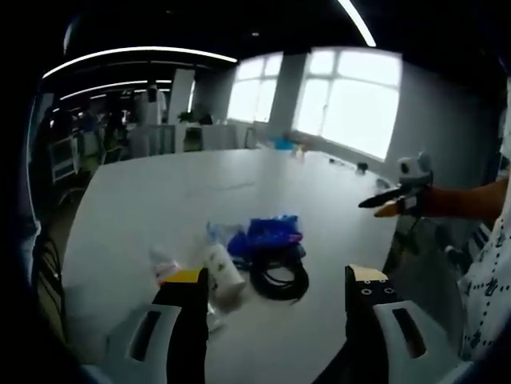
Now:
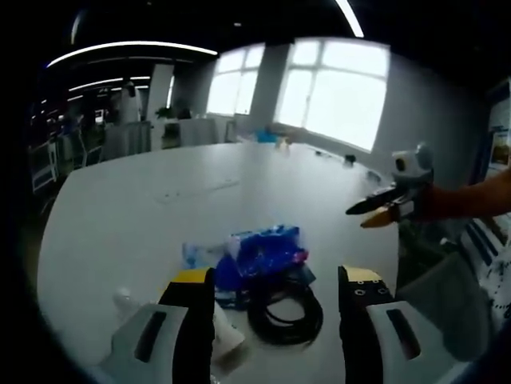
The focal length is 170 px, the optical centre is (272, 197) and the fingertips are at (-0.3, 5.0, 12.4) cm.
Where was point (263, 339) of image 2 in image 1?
[260, 294]
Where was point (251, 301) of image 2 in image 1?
[253, 264]
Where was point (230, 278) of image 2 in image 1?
[240, 247]
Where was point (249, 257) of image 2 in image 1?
[256, 234]
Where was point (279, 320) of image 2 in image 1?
[274, 280]
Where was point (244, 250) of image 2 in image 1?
[253, 228]
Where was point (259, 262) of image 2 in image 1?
[263, 239]
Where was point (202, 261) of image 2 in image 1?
[220, 235]
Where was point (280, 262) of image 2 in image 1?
[279, 240]
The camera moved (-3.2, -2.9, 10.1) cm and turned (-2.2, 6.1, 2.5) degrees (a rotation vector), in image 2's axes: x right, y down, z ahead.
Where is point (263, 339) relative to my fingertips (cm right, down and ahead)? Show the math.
Match in image 1: (260, 294)
Lens distortion: too large to triangulate
Depth by eye ≈ 16.9 cm
Right of the camera ≈ -1.1 cm
Down from the camera ≈ 18.9 cm
From the fingertips = (right, down, depth) - fingertips = (-1.1, 18.9, 16.9) - (-0.3, 5.0, 12.4) = (-0.8, 13.9, 4.5) cm
Between the fingers? no
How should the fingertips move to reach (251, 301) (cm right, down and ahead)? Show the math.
Match in image 1: (253, 264)
Lens distortion: too large to triangulate
Depth by eye ≈ 20.7 cm
Right of the camera ≈ -2.8 cm
Down from the camera ≈ 14.5 cm
From the fingertips = (right, down, depth) - fingertips = (-2.8, 14.5, 20.7) - (-0.3, 5.0, 12.4) = (-2.5, 9.5, 8.3) cm
Between the fingers? no
